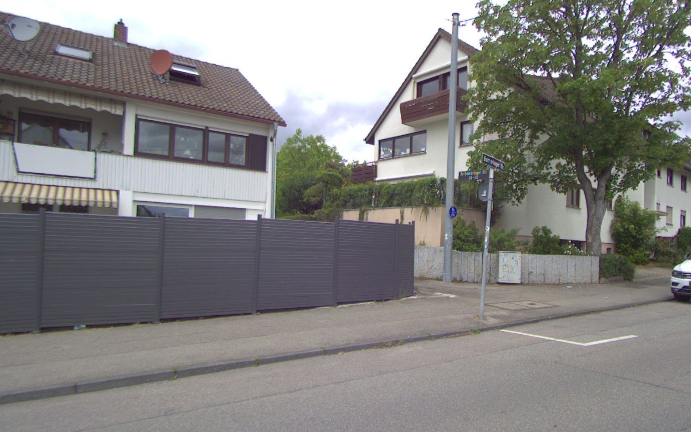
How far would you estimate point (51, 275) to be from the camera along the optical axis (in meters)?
7.11

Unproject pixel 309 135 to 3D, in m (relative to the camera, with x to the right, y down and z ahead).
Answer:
(-2.73, -5.86, 33.24)

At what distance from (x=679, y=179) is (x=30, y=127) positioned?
4308 cm

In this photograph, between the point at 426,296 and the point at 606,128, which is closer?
the point at 426,296

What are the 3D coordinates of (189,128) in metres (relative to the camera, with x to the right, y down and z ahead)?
(-6.34, -3.43, 17.94)

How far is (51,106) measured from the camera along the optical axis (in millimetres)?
14482

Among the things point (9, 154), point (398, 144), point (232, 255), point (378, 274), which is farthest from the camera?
point (398, 144)

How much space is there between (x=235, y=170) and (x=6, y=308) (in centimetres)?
958

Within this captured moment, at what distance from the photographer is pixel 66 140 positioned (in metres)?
15.0

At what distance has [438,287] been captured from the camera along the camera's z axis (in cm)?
1268

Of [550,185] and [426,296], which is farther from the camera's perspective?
[550,185]

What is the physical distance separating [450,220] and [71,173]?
1307cm

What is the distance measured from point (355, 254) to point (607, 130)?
9.96 meters

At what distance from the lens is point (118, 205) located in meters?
13.9

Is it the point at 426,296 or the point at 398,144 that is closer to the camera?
the point at 426,296

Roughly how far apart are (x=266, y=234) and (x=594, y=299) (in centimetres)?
838

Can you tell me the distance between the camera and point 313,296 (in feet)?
30.9

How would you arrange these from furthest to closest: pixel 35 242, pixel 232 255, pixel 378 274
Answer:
pixel 378 274
pixel 232 255
pixel 35 242

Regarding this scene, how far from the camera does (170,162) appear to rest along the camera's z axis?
14.7 meters

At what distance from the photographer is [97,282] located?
7400mm

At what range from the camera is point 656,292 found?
492 inches

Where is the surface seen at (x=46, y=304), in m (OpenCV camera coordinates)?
(-4.83, 1.38, 7.09)

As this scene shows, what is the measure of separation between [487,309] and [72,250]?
789cm
